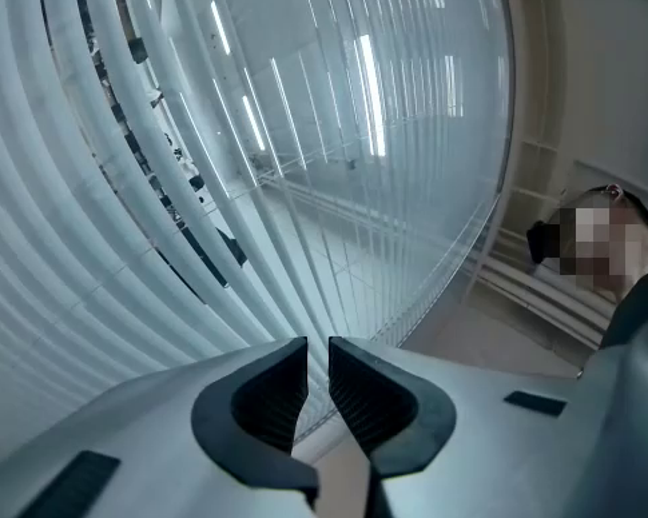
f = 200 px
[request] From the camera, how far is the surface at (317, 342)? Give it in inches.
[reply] 11.7in.
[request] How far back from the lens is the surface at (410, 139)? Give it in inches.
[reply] 9.1in.
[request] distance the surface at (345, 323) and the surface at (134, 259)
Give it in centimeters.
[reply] 29.9cm.
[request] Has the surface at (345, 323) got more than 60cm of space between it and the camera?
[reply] No.
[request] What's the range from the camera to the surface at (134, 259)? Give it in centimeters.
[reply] 10.7cm.
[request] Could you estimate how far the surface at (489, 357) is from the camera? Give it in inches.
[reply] 56.0in.
